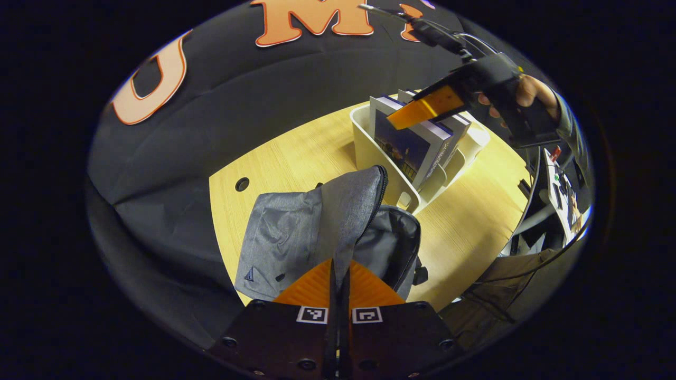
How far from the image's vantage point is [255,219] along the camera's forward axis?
0.387m

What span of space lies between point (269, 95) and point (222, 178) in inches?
14.53

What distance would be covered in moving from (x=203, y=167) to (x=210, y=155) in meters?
0.068

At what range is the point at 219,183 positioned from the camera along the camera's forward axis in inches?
19.89

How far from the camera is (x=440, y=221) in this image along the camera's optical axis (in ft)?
1.207

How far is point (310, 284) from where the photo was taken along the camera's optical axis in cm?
9.5

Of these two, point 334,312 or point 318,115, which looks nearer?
point 334,312

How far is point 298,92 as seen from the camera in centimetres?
45.1

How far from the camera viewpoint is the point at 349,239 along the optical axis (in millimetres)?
127

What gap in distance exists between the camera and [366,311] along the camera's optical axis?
62mm

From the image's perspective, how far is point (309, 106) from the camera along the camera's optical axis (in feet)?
1.739

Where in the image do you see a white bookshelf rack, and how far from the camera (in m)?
(369,158), 0.360 m

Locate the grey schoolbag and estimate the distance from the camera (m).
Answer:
(295,231), 0.354 m

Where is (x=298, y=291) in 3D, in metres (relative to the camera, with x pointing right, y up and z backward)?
(-0.024, -0.068, -0.086)

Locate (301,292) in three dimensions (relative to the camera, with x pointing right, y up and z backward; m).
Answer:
(-0.021, -0.068, -0.085)

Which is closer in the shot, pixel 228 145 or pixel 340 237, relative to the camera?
pixel 340 237

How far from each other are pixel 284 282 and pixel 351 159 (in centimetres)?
41.1

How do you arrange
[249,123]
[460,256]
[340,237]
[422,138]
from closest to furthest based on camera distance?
[340,237]
[422,138]
[460,256]
[249,123]

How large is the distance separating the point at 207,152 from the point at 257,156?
0.631 feet
